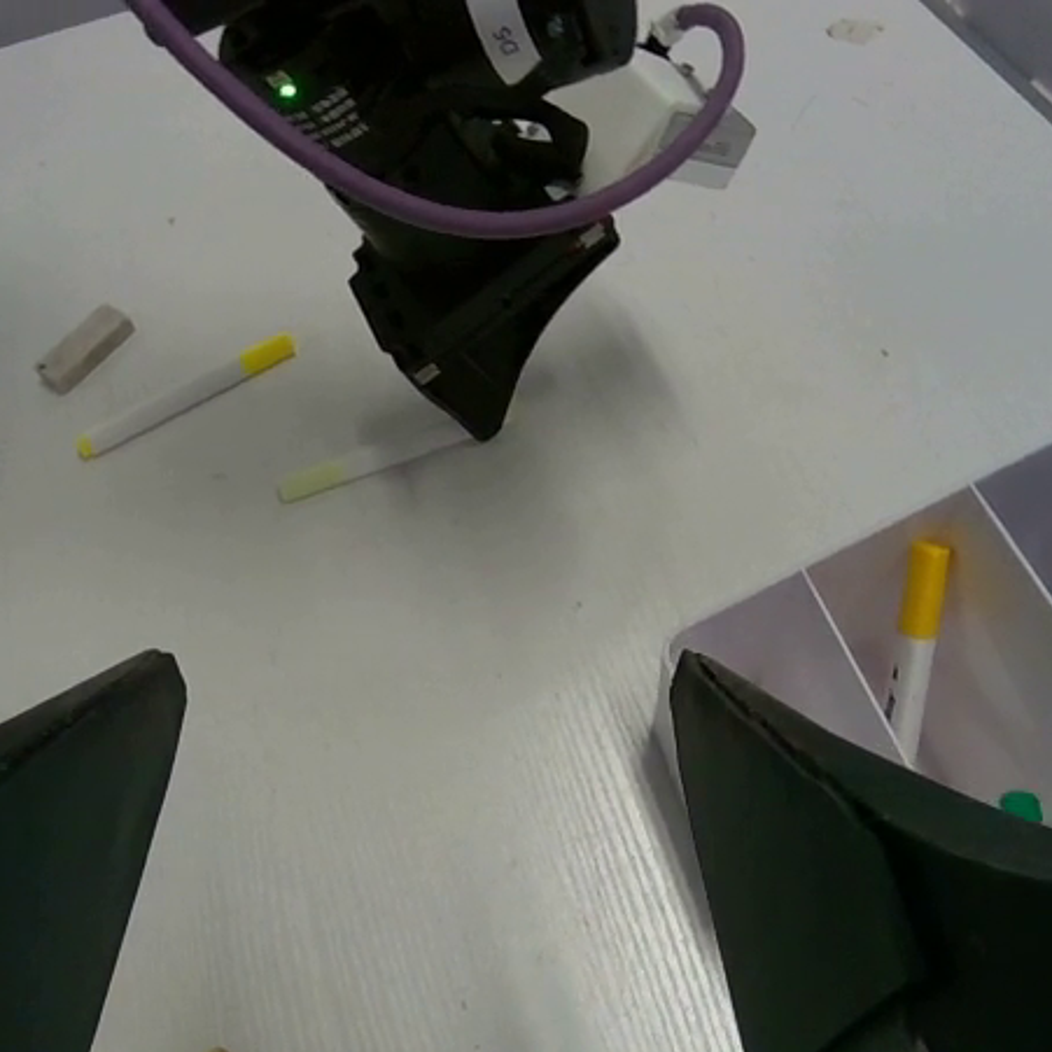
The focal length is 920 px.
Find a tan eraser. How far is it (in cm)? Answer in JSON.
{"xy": [103, 332], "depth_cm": 49.3}
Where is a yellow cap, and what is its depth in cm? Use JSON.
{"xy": [927, 558], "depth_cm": 29.0}
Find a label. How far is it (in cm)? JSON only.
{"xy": [519, 45], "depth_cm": 24.5}
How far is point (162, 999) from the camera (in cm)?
33.5
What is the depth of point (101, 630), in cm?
41.4
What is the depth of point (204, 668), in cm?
39.9
